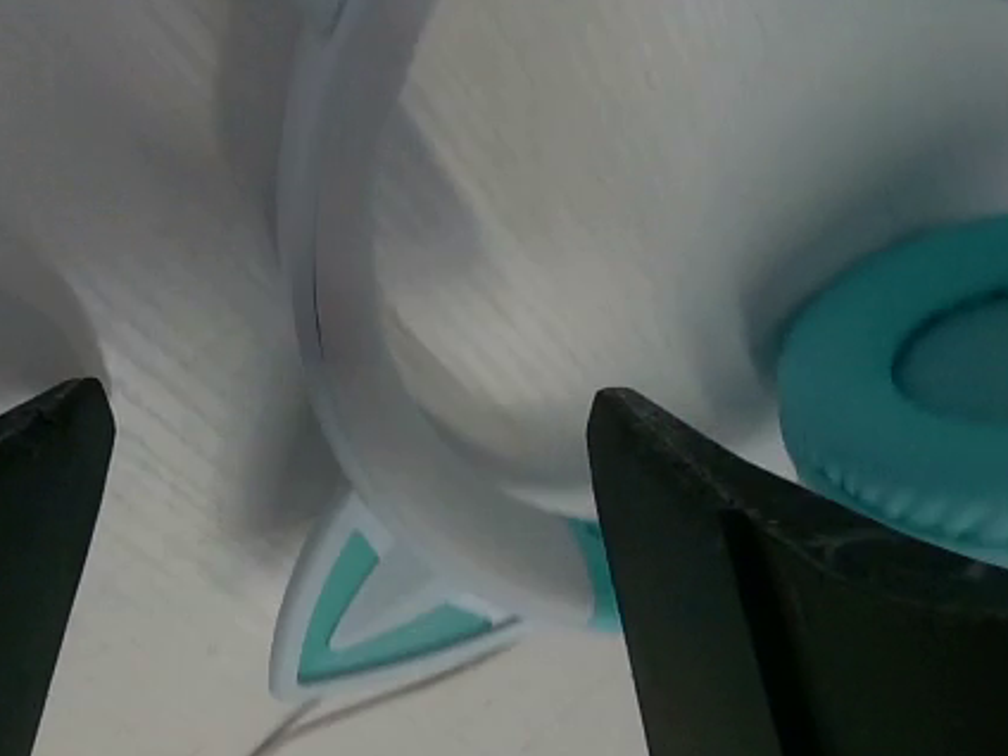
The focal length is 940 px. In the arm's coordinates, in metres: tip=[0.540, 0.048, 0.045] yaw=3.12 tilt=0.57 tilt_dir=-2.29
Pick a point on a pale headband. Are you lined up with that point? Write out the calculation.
Pale headband: at (353, 317)
Spot straight below the gripper: (340, 396)
Error right in the picture ~ 0.005 m
Error up in the picture ~ 0.010 m
Picture right, in the arm's axes = (cos(yaw), sin(yaw)) = (cos(3.12), sin(3.12)) = (-1.000, 0.022)
Picture up, in the arm's axes = (-sin(yaw), cos(yaw)) = (-0.022, -1.000)
Move = error right * picture right + error up * picture up = 0.005 * (-1.000, 0.022) + 0.010 * (-0.022, -1.000) = (-0.005, -0.010) m
Target = tip + move = (0.540, 0.048) + (-0.005, -0.010) = (0.535, 0.038) m
Length of the move = sqrt((-0.005)**2 + (-0.010)**2) = 0.011 m
Lined up (within 0.02 m)? 0.011 < 0.02, so yes
